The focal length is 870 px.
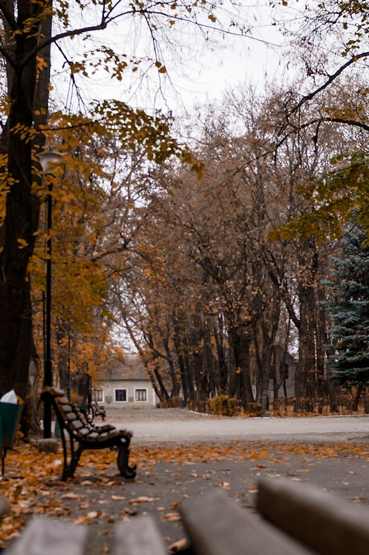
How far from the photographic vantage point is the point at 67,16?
14564mm

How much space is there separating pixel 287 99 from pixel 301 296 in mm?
19449

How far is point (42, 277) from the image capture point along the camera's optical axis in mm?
15949

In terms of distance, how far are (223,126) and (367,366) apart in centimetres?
1111

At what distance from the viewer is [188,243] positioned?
108 feet

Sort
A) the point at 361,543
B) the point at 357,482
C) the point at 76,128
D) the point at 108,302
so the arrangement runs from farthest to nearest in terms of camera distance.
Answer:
the point at 108,302 → the point at 76,128 → the point at 357,482 → the point at 361,543

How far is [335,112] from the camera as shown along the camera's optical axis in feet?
66.4

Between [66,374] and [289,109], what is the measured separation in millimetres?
19355

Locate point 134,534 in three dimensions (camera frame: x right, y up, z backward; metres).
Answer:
(-0.12, -0.65, -2.16)

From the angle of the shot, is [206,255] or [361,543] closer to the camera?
[361,543]

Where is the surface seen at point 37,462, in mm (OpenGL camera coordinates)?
(-1901, -2387, -11110)

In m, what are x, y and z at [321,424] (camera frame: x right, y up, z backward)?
(4.27, -4.58, -27.22)

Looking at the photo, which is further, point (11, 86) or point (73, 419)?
point (11, 86)

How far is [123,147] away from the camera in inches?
513

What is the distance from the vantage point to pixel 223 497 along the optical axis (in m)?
2.20

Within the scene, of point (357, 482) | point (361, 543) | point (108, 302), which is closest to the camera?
point (361, 543)

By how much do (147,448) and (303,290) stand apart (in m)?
23.4

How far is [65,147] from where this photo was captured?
577 inches

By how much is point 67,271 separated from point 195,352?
26.8 m

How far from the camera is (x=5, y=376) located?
44.3 feet

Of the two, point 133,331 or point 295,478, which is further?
point 133,331

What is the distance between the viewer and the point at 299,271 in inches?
1361

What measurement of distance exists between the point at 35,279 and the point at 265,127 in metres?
6.17
